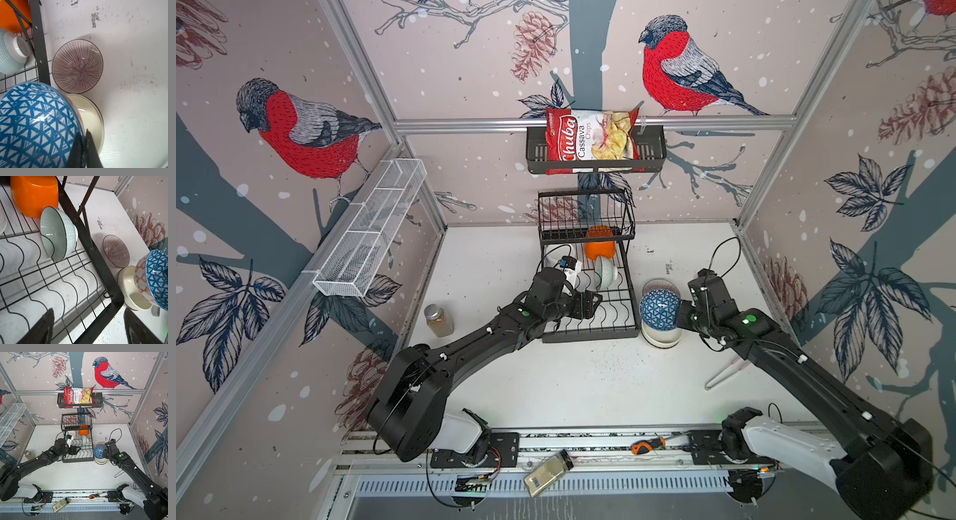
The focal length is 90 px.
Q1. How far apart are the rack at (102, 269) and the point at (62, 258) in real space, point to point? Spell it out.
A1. twelve centimetres

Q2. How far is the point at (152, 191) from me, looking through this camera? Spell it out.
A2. fifty centimetres

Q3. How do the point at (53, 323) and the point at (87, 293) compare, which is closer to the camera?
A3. the point at (53, 323)

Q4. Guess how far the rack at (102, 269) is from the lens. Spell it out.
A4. twenty-six centimetres

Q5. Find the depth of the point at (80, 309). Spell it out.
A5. twenty-four centimetres

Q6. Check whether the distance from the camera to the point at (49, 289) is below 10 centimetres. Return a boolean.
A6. false

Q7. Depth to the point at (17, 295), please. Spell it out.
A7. twenty centimetres

